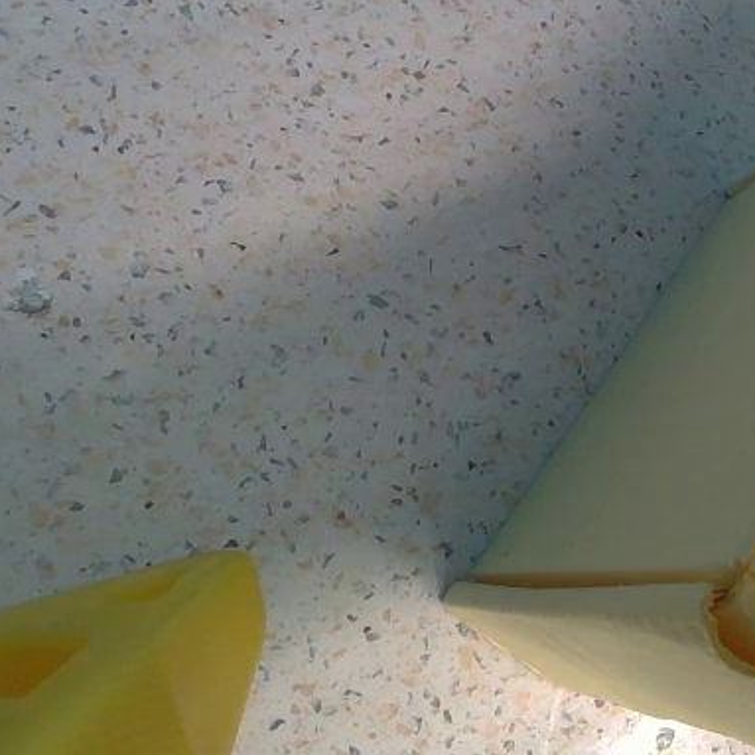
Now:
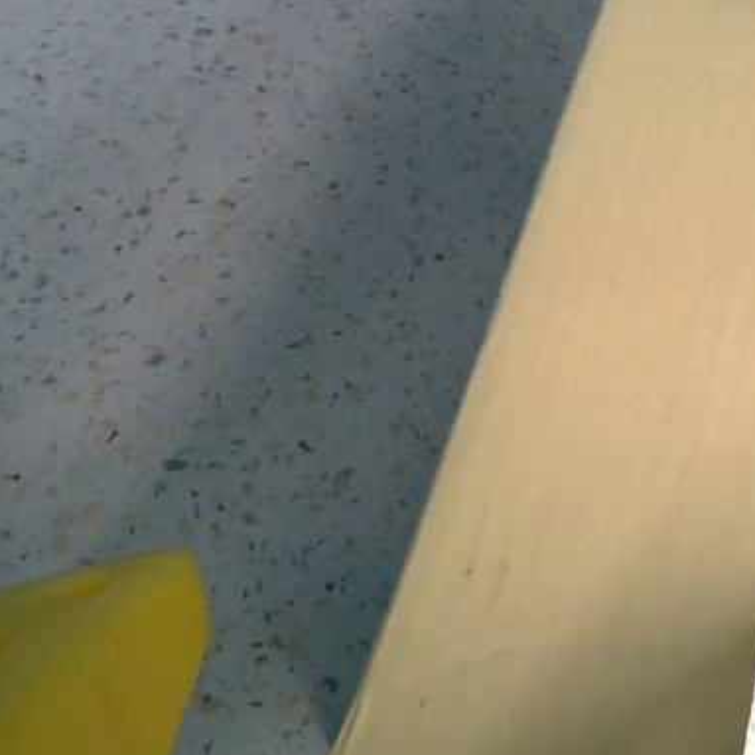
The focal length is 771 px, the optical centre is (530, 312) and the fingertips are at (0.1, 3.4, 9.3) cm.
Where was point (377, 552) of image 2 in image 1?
[517, 455]
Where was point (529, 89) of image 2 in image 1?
[746, 134]
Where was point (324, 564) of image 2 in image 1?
[472, 445]
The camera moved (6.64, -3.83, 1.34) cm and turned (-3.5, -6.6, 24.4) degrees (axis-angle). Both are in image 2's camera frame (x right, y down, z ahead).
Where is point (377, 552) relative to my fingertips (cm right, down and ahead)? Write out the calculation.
Same point in image 1: (517, 455)
Lens distortion: small
With the camera's turn undone = (517, 455) rotated by (3.5, 6.6, -24.4) degrees = (654, 383)
Parallax in x = 654 - 377 = 277 px
Pixels from centre = 654 - 530 = 124 px
Depth = (focal length · move right - pixels from centre · move ahead) / parallax = (771 · 6.64 - 124 · 1.34) / 277 = (5119.44 - 166.16) / 277 = 4953.28 / 277 = 17.9 cm
Right of the camera = (x - centre x) · depth / focal length = (377 - 530) · 17.9 / 771 = -3.6 cm
Down from the camera = (y - centre y) · depth / focal length = (552 - 312) · 17.9 / 771 = 5.6 cm
Offset = (right, down, depth) - fingertips = (-3.6, 5.6, 17.9) - (0.1, 3.4, 9.3) = (-3.7, 2.2, 8.6) cm
Would the fingertips close on that exact spot? no
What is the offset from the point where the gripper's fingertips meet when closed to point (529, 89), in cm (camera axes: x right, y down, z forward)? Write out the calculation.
Same point in image 1: (746, 134)
Lens distortion: small
With the camera's turn undone = (746, 134) rotated by (3.5, 6.6, -24.4) degrees = (738, -19)
Parallax in x = 738 - 529 = 209 px
Pixels from centre = 738 - 530 = 208 px
Depth = (focal length · move right - pixels from centre · move ahead) / parallax = (771 · 6.64 - 208 · 1.34) / 209 = (5119.44 - 278.72) / 209 = 4840.72 / 209 = 23.2 cm
Right of the camera = (x - centre x) · depth / focal length = (529 - 530) · 23.2 / 771 = 0.0 cm
Down from the camera = (y - centre y) · depth / focal length = (89 - 312) · 23.2 / 771 = -6.7 cm
Offset = (right, down, depth) - fingertips = (0.0, -6.7, 23.2) - (0.1, 3.4, 9.3) = (-0.1, -10.1, 13.9) cm
Would the fingertips close on that exact spot? no
